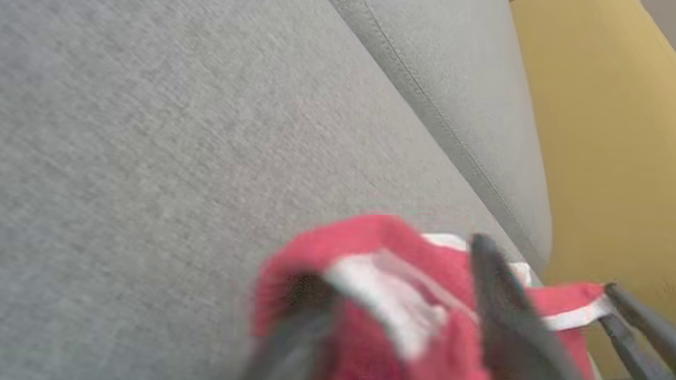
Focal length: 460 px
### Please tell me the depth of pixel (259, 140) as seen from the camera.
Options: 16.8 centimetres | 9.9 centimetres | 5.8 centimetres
16.8 centimetres

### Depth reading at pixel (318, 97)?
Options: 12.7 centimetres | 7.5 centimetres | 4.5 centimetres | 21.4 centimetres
21.4 centimetres

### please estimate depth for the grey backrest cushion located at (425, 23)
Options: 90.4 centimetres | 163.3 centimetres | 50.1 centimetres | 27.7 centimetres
50.1 centimetres

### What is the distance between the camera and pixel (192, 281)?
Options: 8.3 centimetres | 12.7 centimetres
12.7 centimetres

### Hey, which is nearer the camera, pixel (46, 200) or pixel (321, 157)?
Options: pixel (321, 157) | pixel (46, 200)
pixel (46, 200)

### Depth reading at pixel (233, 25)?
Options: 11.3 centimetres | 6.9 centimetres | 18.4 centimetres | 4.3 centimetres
18.4 centimetres

